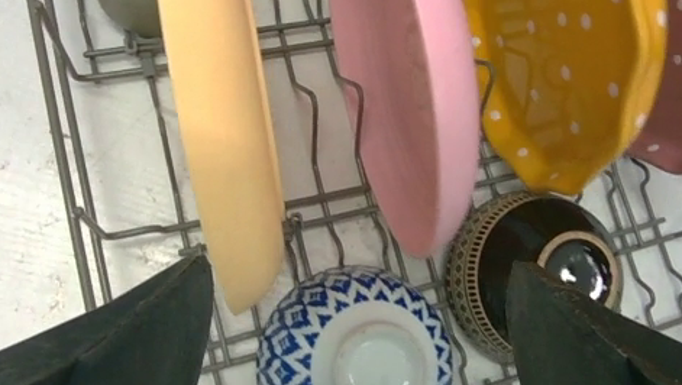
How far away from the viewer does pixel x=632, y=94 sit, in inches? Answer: 10.6 inches
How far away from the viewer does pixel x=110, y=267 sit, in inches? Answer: 14.6 inches
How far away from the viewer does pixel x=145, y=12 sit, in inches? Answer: 14.4 inches
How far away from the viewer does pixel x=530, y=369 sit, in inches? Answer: 5.1 inches
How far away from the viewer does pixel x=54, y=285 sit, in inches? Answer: 14.3 inches
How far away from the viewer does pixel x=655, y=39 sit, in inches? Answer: 10.2 inches
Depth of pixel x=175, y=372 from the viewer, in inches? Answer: 4.9 inches
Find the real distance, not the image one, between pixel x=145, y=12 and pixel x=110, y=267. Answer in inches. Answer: 5.9 inches
